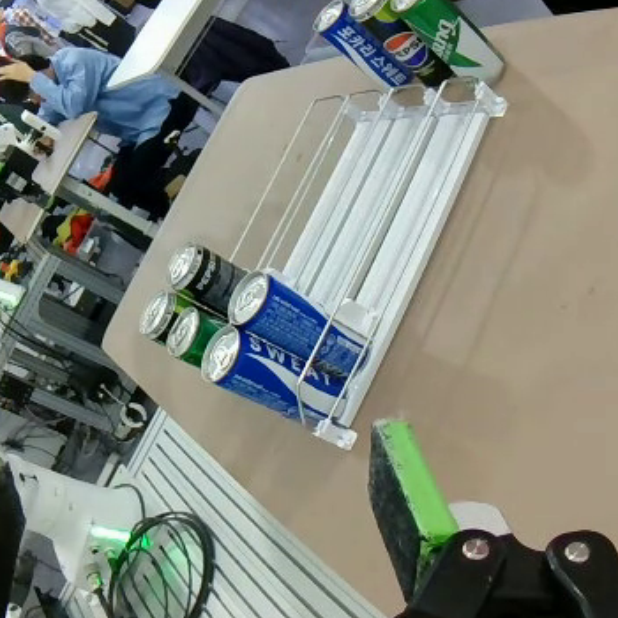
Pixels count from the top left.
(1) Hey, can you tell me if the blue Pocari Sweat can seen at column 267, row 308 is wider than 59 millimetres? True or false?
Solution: False
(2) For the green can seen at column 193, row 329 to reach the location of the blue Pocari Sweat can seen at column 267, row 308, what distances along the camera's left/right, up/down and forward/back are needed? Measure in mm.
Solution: Right 67 millimetres, then up 23 millimetres, then back 72 millimetres
